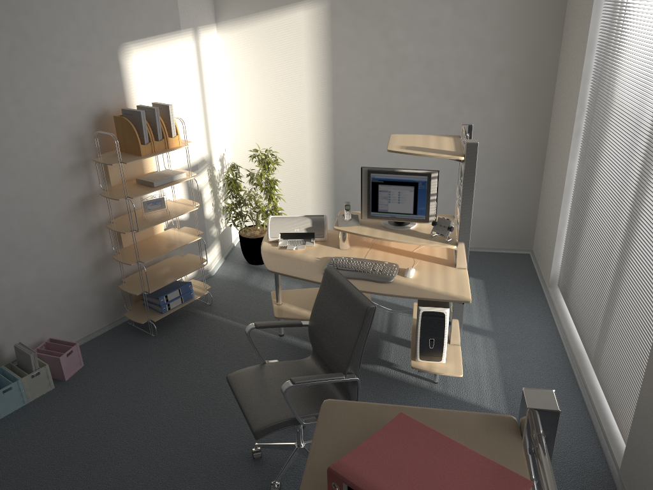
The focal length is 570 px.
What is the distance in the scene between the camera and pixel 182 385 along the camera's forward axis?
3.81 m

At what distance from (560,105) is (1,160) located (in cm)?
416

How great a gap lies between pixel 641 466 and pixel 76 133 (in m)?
3.90

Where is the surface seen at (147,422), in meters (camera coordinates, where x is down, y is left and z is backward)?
(1.09, 1.11, -3.50)

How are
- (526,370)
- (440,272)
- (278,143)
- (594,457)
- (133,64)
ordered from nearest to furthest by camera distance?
(594,457)
(440,272)
(526,370)
(133,64)
(278,143)

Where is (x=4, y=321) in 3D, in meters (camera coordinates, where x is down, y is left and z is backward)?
(0.51, 2.16, -3.79)

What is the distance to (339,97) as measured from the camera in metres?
5.21

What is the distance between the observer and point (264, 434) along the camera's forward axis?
2.67 meters

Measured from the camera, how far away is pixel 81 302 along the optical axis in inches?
167

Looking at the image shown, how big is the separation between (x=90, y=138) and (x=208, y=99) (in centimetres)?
131

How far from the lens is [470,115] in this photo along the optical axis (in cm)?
508

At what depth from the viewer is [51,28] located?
11.8 feet

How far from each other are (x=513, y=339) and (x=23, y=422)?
133 inches

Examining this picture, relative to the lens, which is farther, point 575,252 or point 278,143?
point 278,143

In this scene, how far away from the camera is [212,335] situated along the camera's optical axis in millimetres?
4358

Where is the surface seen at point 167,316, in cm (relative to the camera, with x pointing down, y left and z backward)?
(58, 130, -463)

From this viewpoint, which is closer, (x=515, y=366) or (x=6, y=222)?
(x=6, y=222)

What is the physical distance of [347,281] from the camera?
291 cm

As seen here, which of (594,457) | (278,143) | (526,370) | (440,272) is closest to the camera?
(594,457)

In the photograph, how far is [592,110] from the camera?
4019 millimetres

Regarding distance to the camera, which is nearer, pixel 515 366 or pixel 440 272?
pixel 440 272

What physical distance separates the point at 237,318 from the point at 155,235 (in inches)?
37.1

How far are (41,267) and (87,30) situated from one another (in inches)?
64.6
